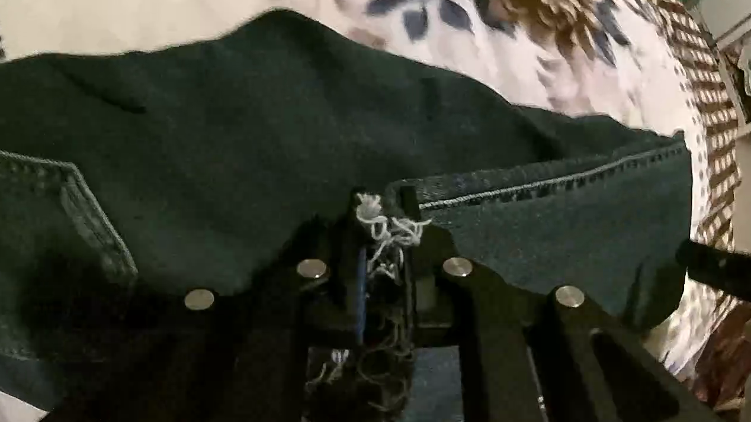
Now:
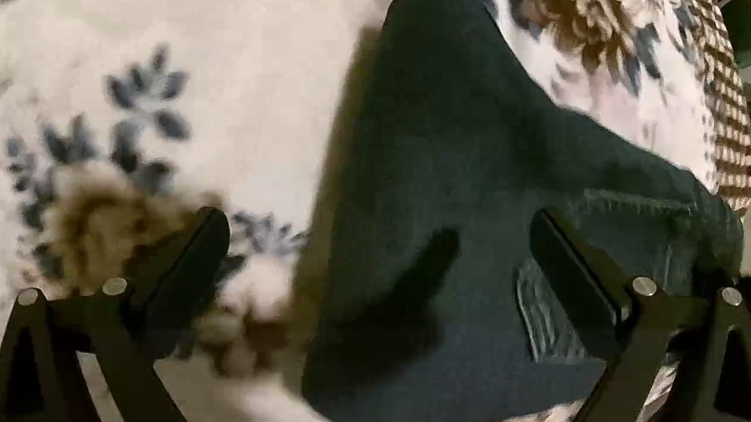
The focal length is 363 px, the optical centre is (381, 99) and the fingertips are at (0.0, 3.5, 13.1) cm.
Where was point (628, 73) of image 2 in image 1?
[600, 47]
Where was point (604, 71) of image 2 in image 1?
[579, 51]
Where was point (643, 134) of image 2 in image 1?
[630, 100]
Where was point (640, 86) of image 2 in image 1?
[614, 56]
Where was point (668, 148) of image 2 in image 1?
[654, 107]
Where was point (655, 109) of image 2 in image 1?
[632, 75]
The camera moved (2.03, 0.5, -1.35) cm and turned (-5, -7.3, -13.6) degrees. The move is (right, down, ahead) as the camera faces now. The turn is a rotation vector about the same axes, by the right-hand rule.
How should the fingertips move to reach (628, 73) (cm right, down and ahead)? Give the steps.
Match in image 1: (600, 47)
Lens distortion: too large to triangulate
Depth by eye ~ 23.7 cm
Right of the camera ~ 19.5 cm
Down from the camera ~ -2.1 cm
From the fingertips = (right, down, depth) - fingertips = (19.5, -2.1, 23.7) - (0.0, 3.5, 13.1) = (19.5, -5.6, 10.6) cm
Between the fingers? no
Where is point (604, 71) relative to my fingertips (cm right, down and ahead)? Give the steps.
Match in image 1: (579, 51)
Lens distortion: too large to triangulate
Depth by eye ~ 23.1 cm
Right of the camera ~ 16.5 cm
Down from the camera ~ -2.1 cm
From the fingertips = (right, down, depth) - fingertips = (16.5, -2.1, 23.1) - (0.0, 3.5, 13.1) = (16.5, -5.6, 10.0) cm
Between the fingers? no
